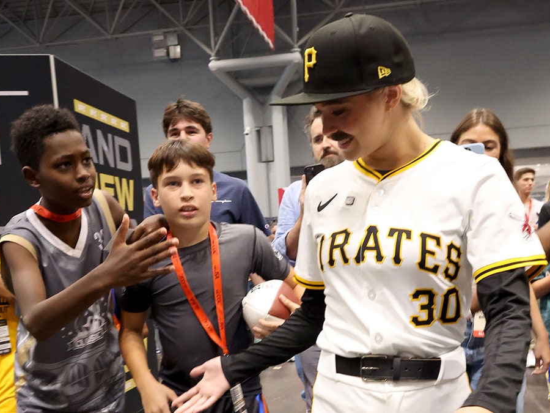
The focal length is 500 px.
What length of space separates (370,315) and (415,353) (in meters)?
0.14

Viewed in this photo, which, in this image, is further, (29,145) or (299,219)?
(299,219)

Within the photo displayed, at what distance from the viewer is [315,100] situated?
1.23 m

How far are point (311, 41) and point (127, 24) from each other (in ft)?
47.2

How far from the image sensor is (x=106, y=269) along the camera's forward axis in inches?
57.9

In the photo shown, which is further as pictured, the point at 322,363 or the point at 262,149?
the point at 262,149

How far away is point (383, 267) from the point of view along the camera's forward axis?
1279mm

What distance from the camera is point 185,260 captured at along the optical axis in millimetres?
1994

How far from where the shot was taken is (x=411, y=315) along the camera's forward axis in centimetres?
127

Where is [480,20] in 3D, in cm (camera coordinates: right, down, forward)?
(530, -480, 1321)

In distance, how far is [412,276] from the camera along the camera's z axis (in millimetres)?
1255

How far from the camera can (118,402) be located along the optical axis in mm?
2076

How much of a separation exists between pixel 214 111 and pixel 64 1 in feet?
16.8

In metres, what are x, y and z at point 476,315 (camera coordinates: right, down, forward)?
(0.95, 0.51, 2.41)

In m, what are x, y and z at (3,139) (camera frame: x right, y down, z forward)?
(-1.79, -0.44, 3.22)

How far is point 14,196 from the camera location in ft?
10.7

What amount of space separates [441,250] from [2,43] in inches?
638

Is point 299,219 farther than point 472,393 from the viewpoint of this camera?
Yes

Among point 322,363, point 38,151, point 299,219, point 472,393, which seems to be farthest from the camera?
point 299,219

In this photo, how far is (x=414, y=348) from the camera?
4.15 feet

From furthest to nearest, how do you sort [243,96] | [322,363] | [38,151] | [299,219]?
[243,96]
[299,219]
[38,151]
[322,363]

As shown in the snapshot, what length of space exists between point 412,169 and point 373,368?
52cm

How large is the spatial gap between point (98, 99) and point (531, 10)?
12812mm
